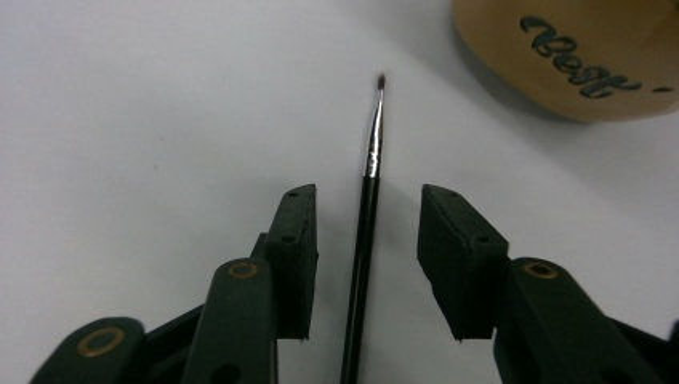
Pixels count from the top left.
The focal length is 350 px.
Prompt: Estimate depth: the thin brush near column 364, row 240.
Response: 0.120 metres

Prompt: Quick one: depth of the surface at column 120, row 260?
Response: 0.117 metres

